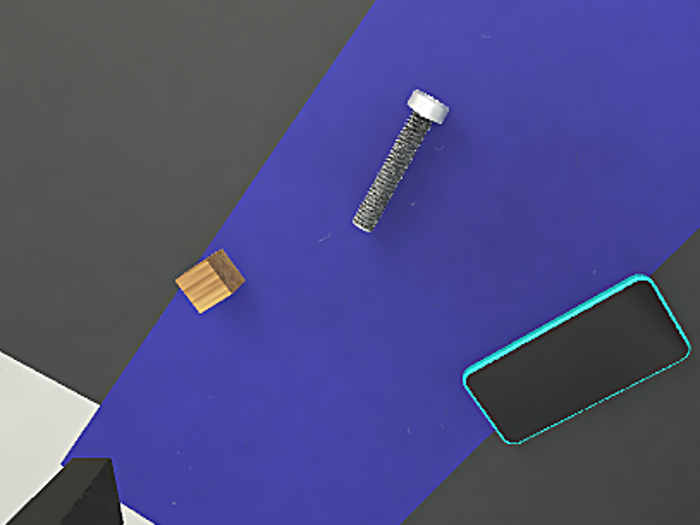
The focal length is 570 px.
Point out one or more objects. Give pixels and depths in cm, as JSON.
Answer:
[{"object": "phone", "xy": [577, 360], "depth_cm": 39.2}, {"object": "bolt", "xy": [399, 157], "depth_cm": 35.9}, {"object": "cube", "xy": [210, 281], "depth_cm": 39.6}]

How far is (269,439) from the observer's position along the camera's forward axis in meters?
0.462

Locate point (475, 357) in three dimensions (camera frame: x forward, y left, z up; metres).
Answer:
(0.413, -0.093, -0.070)

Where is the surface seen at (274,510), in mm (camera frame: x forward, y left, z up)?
(483, 62, -208)

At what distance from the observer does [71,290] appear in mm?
449

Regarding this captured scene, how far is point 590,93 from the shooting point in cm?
34.7

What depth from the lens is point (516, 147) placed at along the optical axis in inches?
14.32

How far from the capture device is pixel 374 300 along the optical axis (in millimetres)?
412

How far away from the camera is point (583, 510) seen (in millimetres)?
440

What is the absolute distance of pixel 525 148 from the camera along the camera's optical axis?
1.191ft

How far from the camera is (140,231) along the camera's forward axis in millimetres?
426
